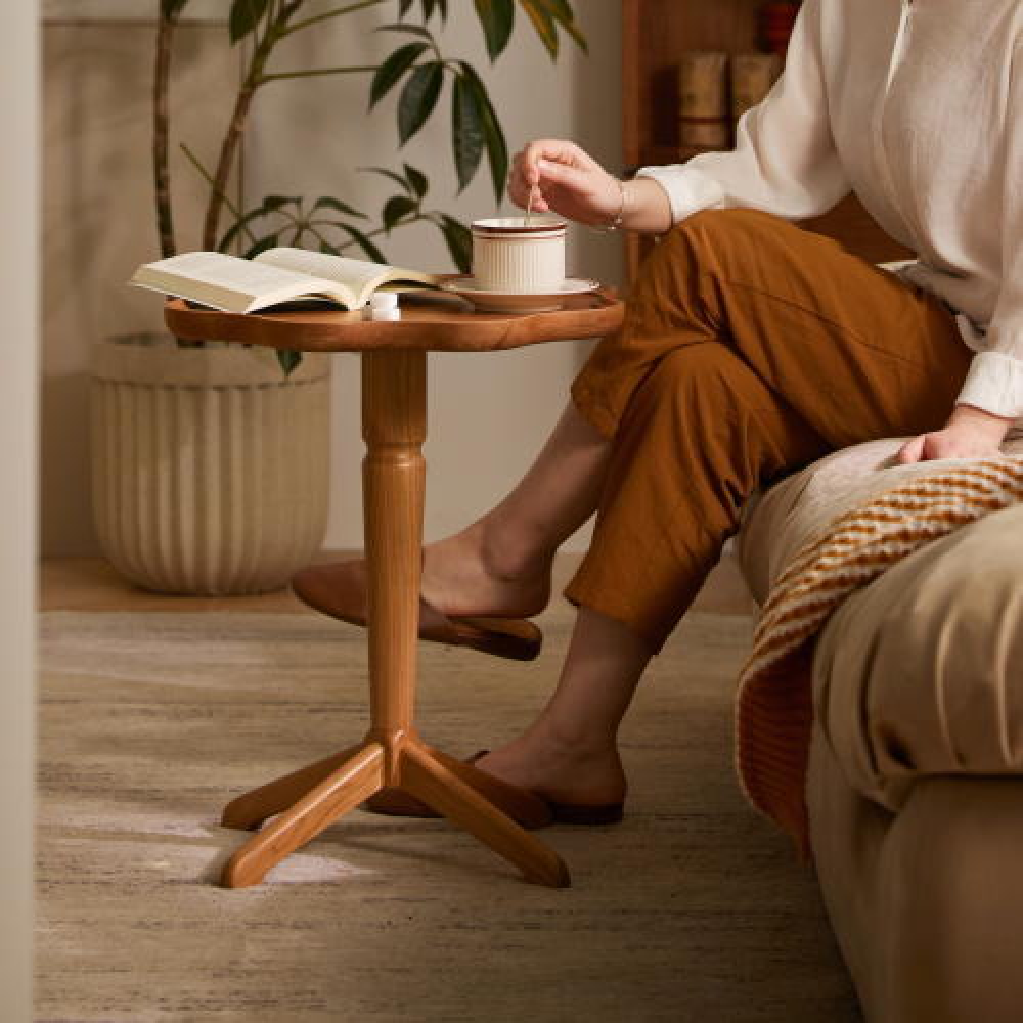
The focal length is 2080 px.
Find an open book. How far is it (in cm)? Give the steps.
Location: (273, 277)
Opposite edges: (129, 281), (440, 281)
Apparent span = 440 - 129 = 311 px
True span ≈ 27.0 cm
Depth = focal length · true span / apparent span = 2080 · 27.0 / 311 = 180.6 cm
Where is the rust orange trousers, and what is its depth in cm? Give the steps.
Location: (741, 395)
Opposite edges: (565, 592), (868, 264)
Apparent span = √((868 - 565)² + (592 - 264)²) = 447 px
True span ≈ 41.9 cm
Depth = focal length · true span / apparent span = 2080 · 41.9 / 447 = 195.0 cm
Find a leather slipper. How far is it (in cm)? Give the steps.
Location: (557, 811)
Opposite edges: (371, 796), (623, 813)
Apparent span = √((623 - 371)² + (813 - 796)²) = 253 px
True span ≈ 24.8 cm
Depth = focal length · true span / apparent span = 2080 · 24.8 / 253 = 203.9 cm
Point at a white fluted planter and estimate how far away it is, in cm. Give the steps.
Location: (207, 463)
Opposite edges: (144, 334), (269, 588)
Apparent span = √((269 - 144)² + (588 - 334)²) = 283 px
True span ≈ 38.5 cm
Depth = focal length · true span / apparent span = 2080 · 38.5 / 283 = 283.0 cm
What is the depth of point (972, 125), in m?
1.941
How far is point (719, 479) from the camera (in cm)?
192.7
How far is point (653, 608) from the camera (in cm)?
190.8
